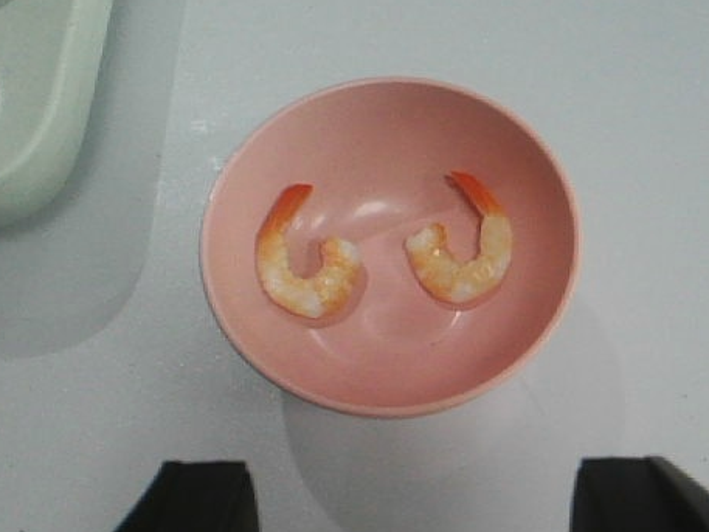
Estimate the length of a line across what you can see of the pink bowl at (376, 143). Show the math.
Physical size ≈ 13.5 cm
Edges: (263, 373), (517, 119)
Size in the image = √((517 - 263)² + (373 - 119)²) = 359 px
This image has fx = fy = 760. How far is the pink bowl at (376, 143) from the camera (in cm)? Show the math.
Depth = focal length · physical size / size in the image = 760 · 13.5 / 359 = 28.6 cm
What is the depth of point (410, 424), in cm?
30.7
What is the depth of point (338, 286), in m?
0.314
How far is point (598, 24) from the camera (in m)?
0.383
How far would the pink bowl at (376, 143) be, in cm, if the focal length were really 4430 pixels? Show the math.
Depth = focal length · physical size / size in the image = 4430 · 13.5 / 359 = 166.6 cm
